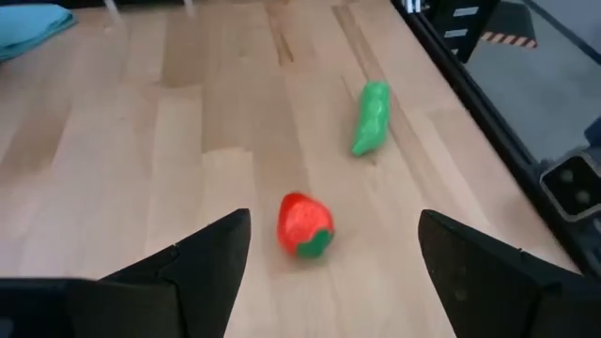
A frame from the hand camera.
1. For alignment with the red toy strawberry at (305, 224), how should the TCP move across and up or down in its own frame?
0.9 centimetres left / 5.0 centimetres down
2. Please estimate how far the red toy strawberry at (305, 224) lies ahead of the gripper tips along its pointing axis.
8.8 centimetres
